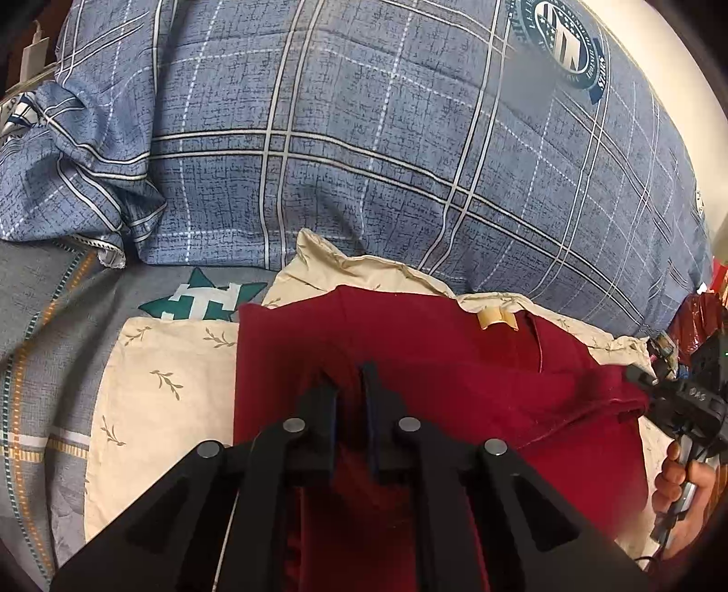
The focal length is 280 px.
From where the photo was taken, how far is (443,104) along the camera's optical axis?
6.75 inches

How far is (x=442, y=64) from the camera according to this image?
0.504 ft

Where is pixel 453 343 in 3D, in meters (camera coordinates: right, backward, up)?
(0.078, -0.202, -0.035)

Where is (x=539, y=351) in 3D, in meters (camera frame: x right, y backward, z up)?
(0.186, -0.227, -0.053)

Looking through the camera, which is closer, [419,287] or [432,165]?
[432,165]

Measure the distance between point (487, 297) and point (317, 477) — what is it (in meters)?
0.26

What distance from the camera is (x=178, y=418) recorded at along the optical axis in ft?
0.42

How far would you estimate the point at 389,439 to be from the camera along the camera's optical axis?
0.251ft

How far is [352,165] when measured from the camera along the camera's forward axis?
0.610 feet

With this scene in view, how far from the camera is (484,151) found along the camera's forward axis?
7.40 inches

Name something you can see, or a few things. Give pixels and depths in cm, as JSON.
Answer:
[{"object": "big blue plaid duvet", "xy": [364, 136], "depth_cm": 17.9}, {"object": "cream leaf-print cloth", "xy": [168, 383], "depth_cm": 13.8}, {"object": "dark red garment", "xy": [409, 346], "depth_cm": 18.4}, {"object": "tan label", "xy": [497, 318], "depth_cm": 23.3}]

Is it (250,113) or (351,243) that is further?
(351,243)

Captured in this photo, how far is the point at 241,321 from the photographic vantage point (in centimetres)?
14.6

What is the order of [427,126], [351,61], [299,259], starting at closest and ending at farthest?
[351,61], [427,126], [299,259]

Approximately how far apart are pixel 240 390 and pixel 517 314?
0.26 metres

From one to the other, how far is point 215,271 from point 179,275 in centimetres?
3.4

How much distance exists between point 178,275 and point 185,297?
0.03 m

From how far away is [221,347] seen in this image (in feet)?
0.55
